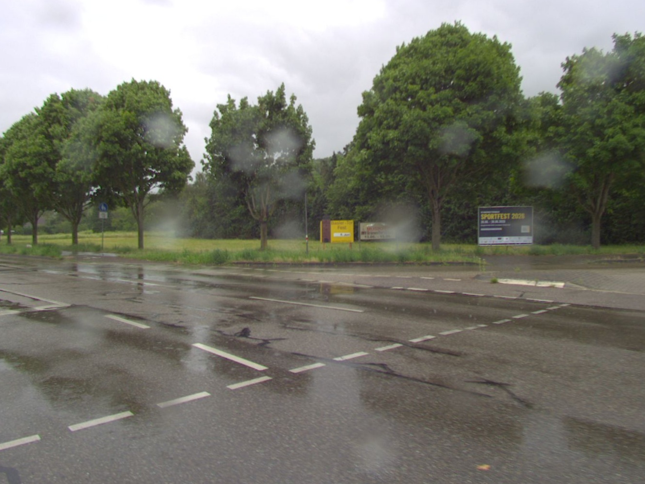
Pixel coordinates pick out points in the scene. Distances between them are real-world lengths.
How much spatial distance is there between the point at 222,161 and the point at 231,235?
44026 mm

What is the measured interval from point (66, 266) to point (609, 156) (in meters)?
26.3

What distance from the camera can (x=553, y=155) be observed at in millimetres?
26356

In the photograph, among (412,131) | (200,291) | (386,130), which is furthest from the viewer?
(386,130)

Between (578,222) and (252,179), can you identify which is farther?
(578,222)

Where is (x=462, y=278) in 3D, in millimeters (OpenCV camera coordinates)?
(4051, 1023, 14421)

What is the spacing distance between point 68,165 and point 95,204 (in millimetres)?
11425

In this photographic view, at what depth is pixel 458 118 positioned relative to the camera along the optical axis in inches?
908

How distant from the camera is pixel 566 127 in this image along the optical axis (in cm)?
2707

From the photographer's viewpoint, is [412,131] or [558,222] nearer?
[412,131]

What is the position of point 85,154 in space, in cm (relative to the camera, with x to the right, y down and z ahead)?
(-1419, -506, 2762)

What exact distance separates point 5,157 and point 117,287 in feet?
92.8

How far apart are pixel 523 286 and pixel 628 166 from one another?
16312 mm

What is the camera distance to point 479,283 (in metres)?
13.3

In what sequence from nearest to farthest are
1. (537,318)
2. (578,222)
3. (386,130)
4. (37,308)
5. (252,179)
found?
(37,308), (386,130), (252,179), (537,318), (578,222)

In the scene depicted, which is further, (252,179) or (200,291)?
(252,179)

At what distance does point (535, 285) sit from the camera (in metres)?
12.6

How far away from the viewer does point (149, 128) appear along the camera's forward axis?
28883 millimetres

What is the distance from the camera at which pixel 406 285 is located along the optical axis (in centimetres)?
1327

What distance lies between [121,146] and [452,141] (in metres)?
18.9

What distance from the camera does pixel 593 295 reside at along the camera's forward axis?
10898 mm

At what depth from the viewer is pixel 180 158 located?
3079 cm

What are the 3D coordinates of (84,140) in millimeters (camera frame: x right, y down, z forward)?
(-14264, -5917, 27714)
